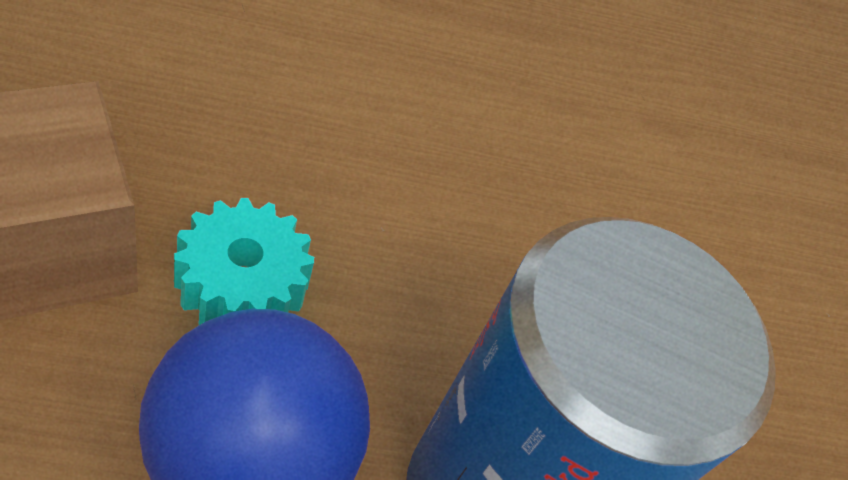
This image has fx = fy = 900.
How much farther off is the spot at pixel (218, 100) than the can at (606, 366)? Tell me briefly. 181 mm.
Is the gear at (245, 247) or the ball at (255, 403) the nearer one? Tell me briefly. The ball is closest.
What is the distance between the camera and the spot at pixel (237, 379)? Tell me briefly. About 236 mm.
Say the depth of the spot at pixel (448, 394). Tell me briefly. 259 mm.
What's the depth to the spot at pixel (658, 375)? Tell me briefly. I'd estimate 199 mm.
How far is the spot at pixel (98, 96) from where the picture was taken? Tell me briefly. I'd estimate 296 mm.
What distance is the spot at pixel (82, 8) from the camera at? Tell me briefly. Roughly 391 mm.
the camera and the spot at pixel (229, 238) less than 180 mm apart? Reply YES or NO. NO
